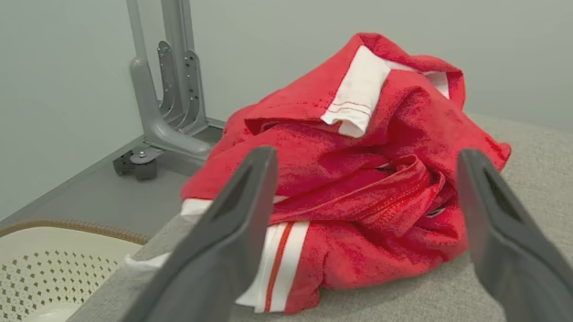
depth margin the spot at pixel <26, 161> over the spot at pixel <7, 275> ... 11.8 centimetres
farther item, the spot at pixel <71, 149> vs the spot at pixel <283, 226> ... The spot at pixel <71, 149>
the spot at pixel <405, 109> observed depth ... 26.3 centimetres
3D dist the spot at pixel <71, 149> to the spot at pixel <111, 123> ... 9.4 centimetres
